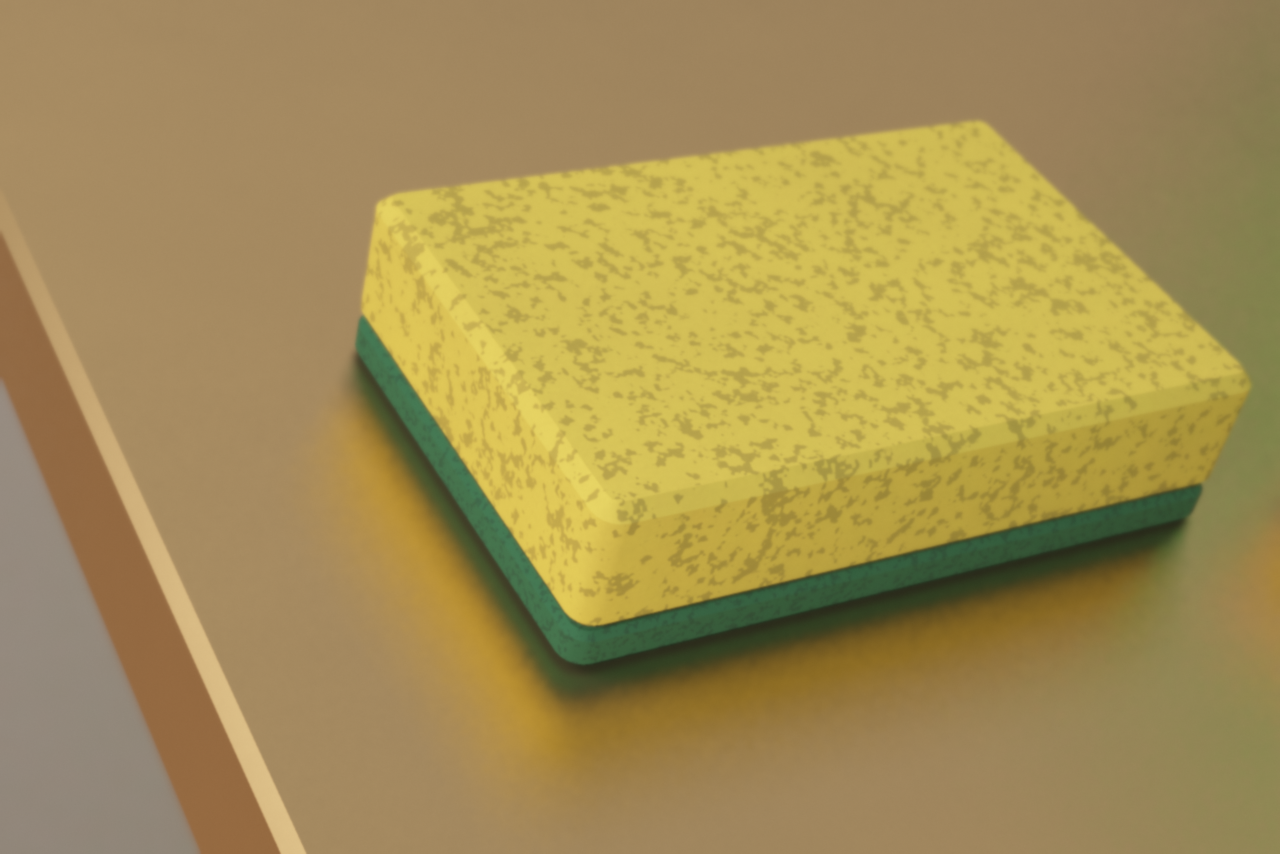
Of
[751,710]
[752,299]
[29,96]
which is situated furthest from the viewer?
[29,96]

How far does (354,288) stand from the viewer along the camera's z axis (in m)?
0.350

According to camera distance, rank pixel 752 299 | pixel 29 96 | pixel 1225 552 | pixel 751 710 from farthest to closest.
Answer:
pixel 29 96, pixel 1225 552, pixel 752 299, pixel 751 710

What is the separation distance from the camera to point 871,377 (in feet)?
1.022

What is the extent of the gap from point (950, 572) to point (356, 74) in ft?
0.472

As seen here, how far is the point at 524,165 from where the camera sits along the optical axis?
38.6cm

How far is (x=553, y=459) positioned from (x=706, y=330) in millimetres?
36

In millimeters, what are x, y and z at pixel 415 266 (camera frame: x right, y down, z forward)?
(-31, -22, 314)

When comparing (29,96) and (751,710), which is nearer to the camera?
(751,710)

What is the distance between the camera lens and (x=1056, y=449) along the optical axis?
31.6 centimetres

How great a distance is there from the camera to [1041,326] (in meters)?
0.330

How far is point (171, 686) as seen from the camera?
0.297 m

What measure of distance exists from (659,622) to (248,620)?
0.172 feet

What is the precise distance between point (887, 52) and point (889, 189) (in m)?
0.100

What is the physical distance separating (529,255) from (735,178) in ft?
0.138

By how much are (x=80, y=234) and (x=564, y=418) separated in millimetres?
97

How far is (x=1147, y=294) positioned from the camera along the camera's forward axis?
34.2cm

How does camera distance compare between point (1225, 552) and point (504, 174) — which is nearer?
point (1225, 552)

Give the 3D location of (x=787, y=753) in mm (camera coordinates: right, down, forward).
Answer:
(19, 41, 292)

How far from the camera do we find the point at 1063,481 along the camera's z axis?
323mm

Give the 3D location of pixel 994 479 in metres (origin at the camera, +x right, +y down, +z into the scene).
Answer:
(0.048, 0.007, 0.314)

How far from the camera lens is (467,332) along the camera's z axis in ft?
0.996
